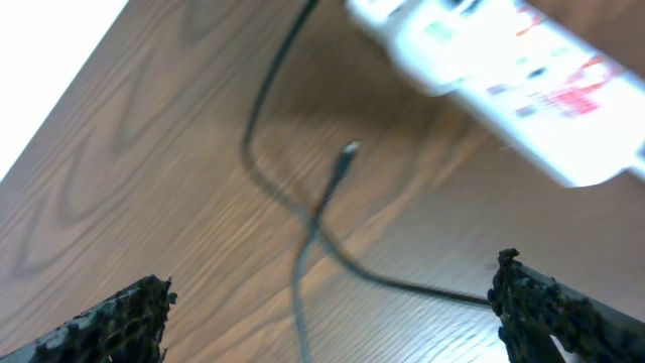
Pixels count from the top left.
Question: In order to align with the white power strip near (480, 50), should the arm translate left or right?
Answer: right

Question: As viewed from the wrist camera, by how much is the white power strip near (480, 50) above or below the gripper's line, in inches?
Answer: 2.4 inches up

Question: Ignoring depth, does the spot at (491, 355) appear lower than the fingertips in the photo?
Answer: yes

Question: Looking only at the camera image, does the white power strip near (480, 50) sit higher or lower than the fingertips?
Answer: higher

